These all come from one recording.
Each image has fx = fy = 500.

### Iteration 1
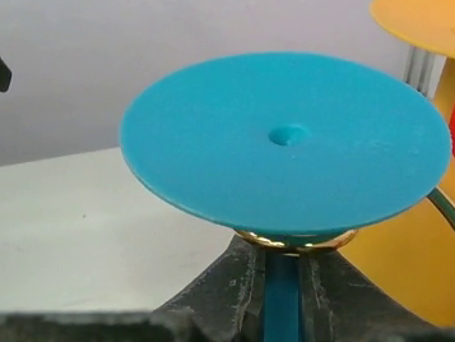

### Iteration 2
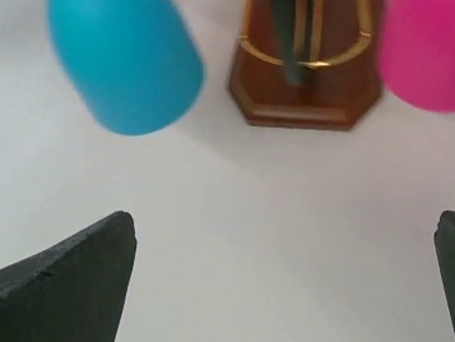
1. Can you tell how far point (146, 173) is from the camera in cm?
43.2 cm
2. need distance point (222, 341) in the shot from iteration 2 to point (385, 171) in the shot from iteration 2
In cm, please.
18.1 cm
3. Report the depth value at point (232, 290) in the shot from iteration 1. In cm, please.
8.9 cm
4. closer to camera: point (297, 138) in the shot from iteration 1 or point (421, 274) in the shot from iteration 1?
point (297, 138) in the shot from iteration 1
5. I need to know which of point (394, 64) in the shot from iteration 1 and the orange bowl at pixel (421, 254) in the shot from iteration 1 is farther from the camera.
point (394, 64) in the shot from iteration 1
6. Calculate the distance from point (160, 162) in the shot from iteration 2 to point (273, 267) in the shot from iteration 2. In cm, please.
13.7 cm
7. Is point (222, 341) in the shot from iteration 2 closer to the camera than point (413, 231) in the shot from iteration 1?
no
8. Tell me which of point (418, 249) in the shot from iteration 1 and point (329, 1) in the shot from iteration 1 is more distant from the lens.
point (329, 1) in the shot from iteration 1
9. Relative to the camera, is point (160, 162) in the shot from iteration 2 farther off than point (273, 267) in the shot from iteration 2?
yes
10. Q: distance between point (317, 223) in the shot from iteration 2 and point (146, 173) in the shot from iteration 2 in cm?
15.2 cm
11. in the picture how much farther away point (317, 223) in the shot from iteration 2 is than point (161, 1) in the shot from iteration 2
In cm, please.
9.5 cm
